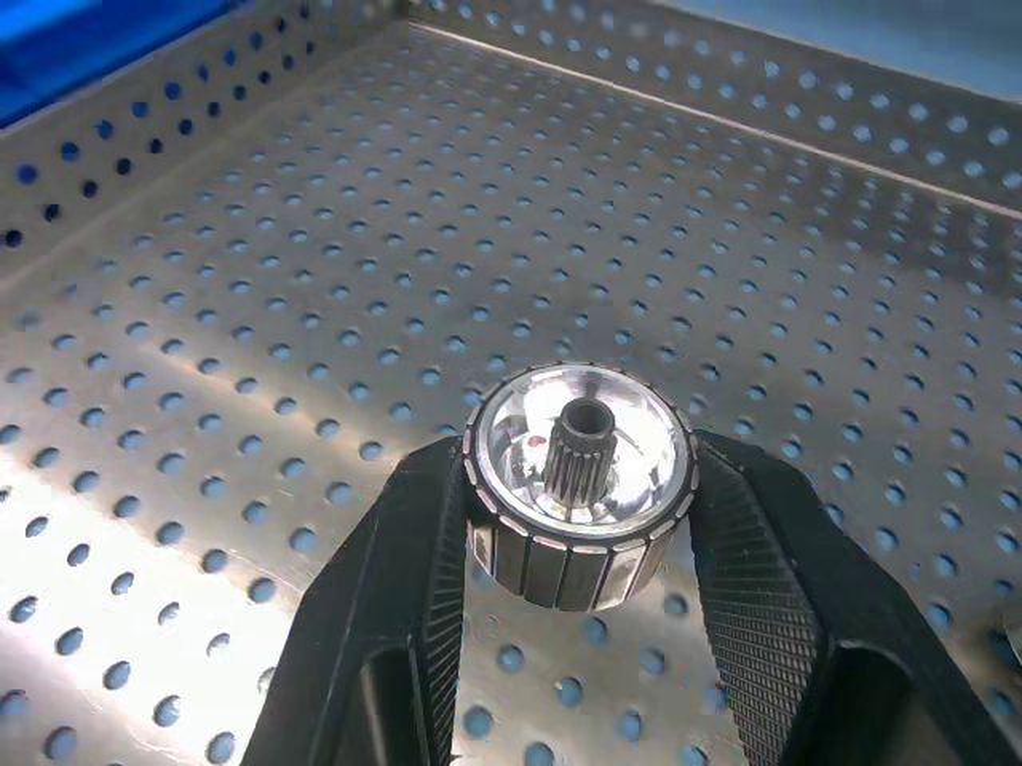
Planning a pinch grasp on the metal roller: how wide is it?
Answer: roughly 0.032 metres
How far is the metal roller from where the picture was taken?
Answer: Depth: 0.089 metres.
